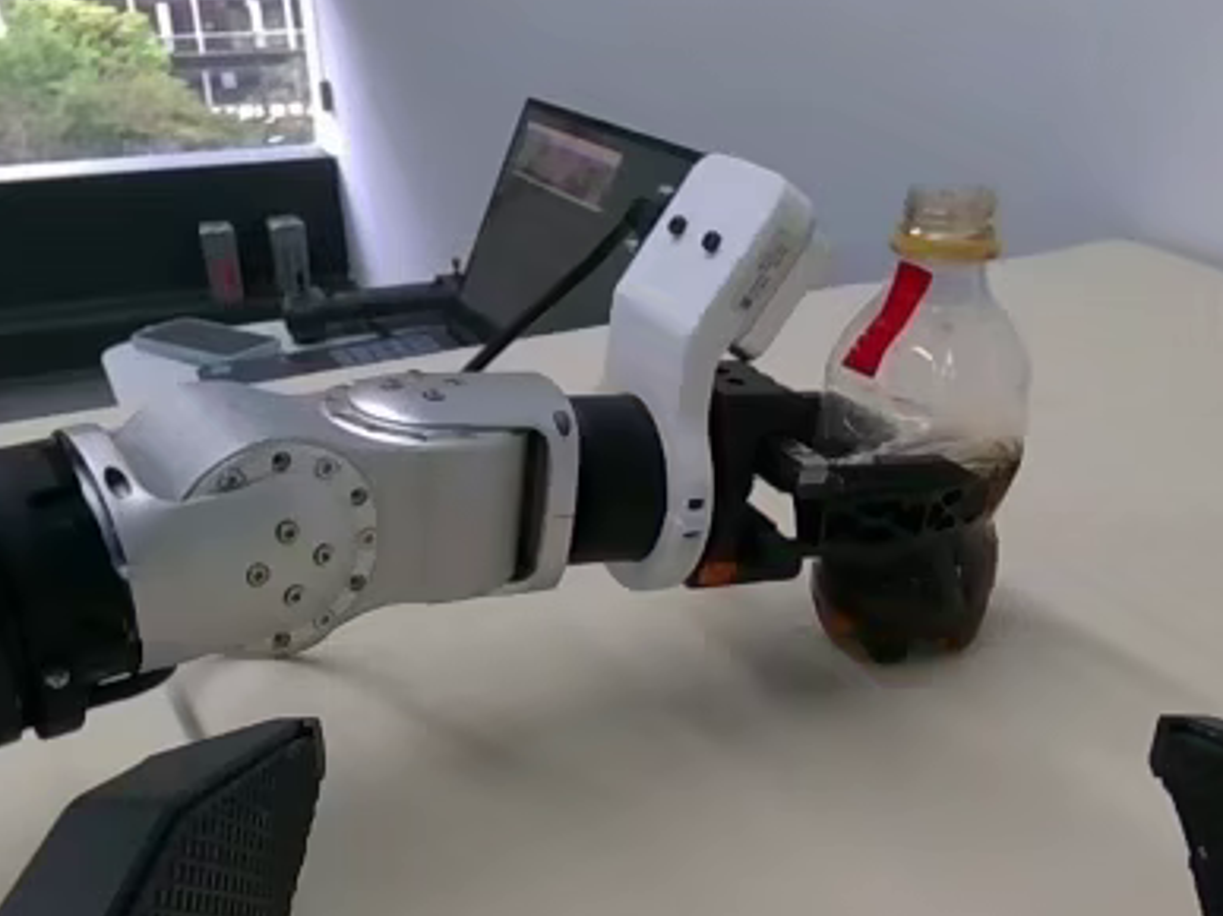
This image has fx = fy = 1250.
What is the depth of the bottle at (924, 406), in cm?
40.6
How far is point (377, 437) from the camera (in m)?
0.319
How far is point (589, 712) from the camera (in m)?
0.416
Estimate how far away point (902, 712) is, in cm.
41.3
